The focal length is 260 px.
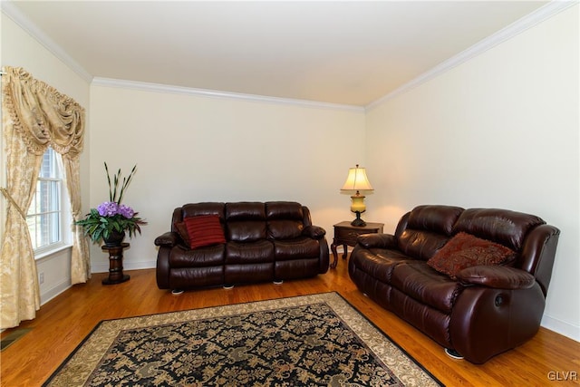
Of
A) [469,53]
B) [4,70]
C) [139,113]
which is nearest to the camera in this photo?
[4,70]

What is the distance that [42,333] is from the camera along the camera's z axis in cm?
217

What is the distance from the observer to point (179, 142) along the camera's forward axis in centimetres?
400

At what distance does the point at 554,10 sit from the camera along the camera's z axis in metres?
2.19

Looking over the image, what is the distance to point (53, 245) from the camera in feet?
9.75

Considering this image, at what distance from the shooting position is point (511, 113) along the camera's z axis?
8.33ft

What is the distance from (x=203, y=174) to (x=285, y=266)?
1.97 m

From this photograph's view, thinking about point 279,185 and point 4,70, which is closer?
point 4,70

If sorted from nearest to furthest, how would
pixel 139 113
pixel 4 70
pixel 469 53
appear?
pixel 4 70
pixel 469 53
pixel 139 113

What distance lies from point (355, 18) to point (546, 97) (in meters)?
1.80

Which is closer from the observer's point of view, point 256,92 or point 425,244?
point 425,244

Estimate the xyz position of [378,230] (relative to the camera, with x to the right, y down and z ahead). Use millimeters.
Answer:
(1291, 543, 3816)

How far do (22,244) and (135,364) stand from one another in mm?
1555

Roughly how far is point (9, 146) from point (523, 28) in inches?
184

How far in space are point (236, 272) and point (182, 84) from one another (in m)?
2.79

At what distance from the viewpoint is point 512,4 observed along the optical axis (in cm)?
219

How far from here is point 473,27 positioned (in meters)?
2.49

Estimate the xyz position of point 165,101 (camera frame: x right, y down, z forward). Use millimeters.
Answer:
(-1869, -1373, 3918)

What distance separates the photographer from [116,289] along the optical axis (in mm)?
3092

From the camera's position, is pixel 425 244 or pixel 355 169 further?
pixel 355 169

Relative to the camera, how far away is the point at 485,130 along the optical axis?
2775 mm

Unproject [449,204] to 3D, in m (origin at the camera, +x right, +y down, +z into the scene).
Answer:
(1.95, 0.13, 3.21)

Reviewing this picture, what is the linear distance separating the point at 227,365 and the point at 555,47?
11.9 ft
